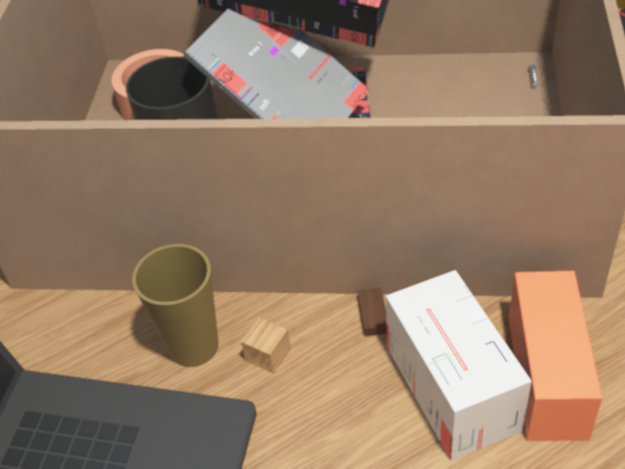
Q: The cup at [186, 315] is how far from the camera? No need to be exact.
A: 77 cm.
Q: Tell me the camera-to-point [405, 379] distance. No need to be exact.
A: 81 cm.
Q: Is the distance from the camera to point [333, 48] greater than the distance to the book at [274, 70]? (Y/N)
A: Y.
